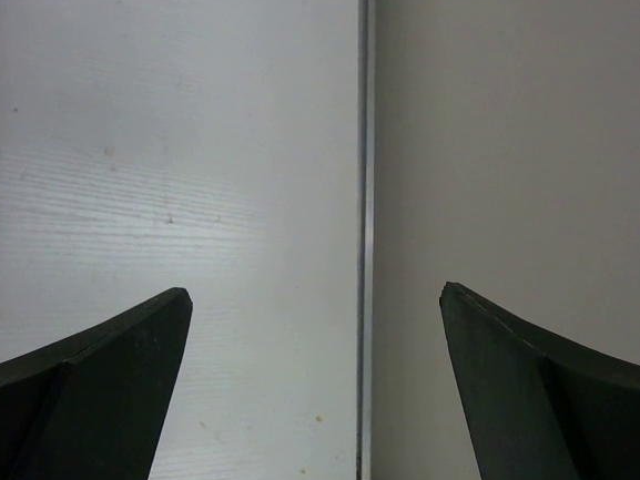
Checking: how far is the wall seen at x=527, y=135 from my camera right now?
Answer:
13.6 inches, roughly.
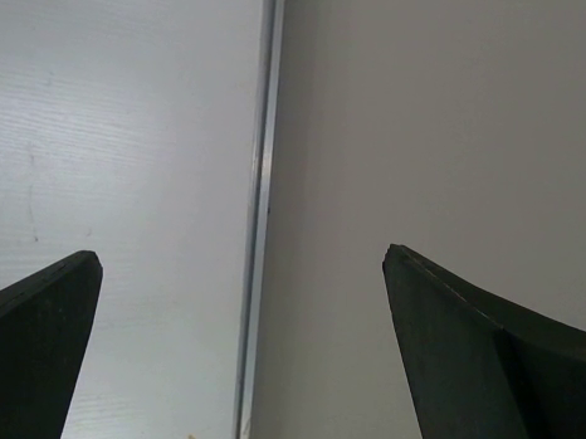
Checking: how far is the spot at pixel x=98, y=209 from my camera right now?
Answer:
14.6 inches, roughly.
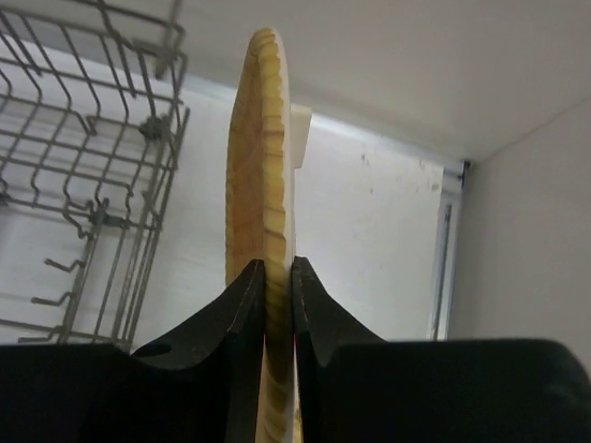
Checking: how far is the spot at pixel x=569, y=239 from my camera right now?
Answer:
15.7 inches, roughly.
